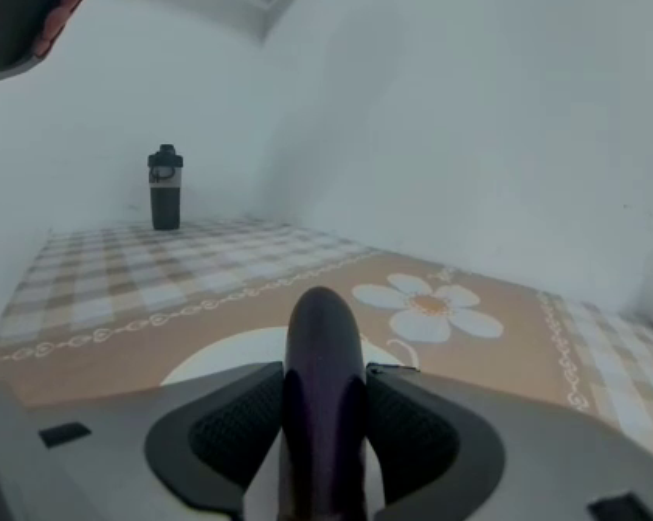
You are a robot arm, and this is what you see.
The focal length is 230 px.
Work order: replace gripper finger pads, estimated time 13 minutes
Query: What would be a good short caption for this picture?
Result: Gripper holding a dark purple eggplant
Query: Is the camera closer to the dark purple eggplant at pixel (323,379) than to the spot at (402,120)? (yes/no)
Result: Yes
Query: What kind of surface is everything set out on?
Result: A checked, flower-patterned tablecloth
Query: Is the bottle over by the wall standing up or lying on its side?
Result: Standing upright
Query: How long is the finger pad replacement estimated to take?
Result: 13 minutes
